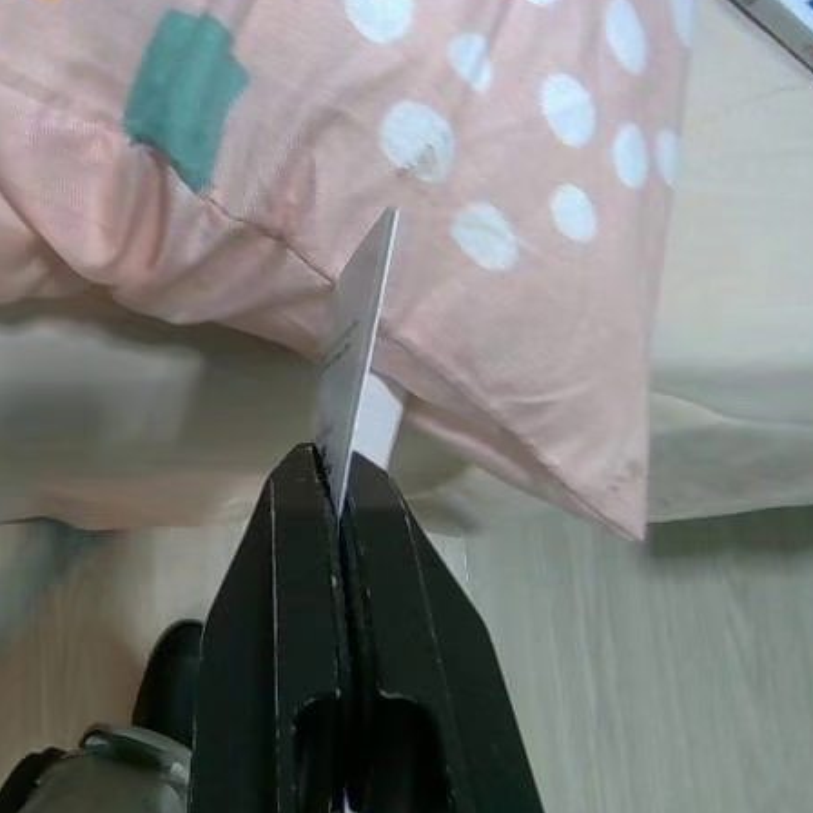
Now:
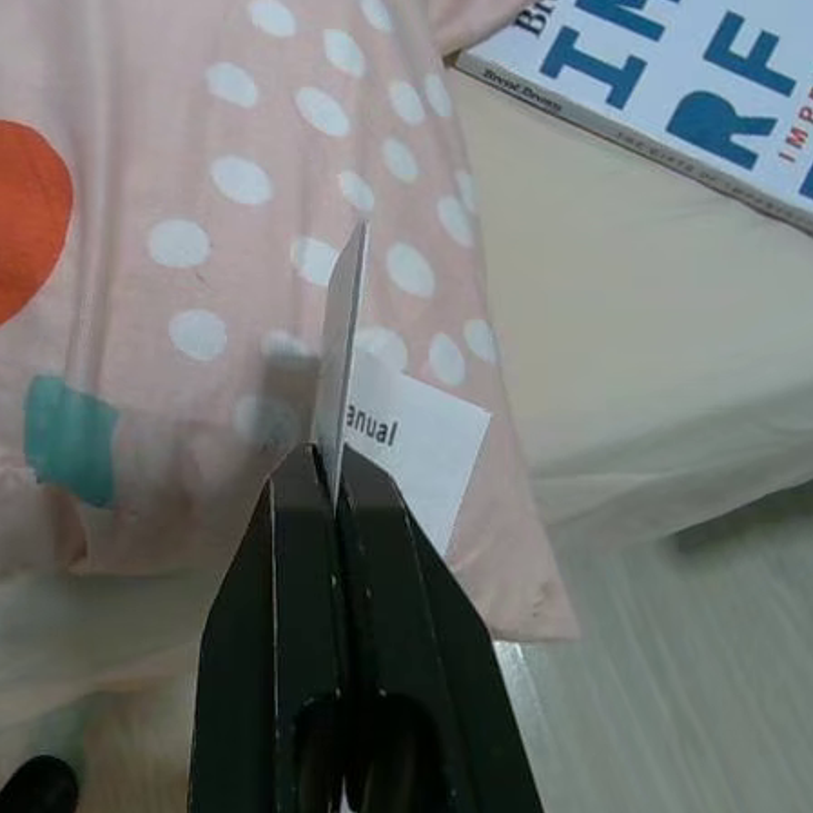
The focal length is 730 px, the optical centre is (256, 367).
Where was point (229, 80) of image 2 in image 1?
out of view
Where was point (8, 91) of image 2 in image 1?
out of view
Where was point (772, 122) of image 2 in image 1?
out of view
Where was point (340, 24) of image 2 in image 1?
out of view
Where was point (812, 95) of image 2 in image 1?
out of view
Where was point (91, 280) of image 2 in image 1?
out of view
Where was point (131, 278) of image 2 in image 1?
out of view
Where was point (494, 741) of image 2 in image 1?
on the gripper
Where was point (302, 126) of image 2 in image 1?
out of view
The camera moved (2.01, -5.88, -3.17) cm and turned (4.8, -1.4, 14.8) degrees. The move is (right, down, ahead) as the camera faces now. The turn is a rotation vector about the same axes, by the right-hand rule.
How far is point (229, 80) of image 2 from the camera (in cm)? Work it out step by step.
Match in image 1: out of view, so can't triangulate
Depth by eye ≈ 19.8 cm
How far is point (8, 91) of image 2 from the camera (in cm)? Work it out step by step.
Match in image 1: out of view, so can't triangulate
Depth by eye ≈ 18.9 cm
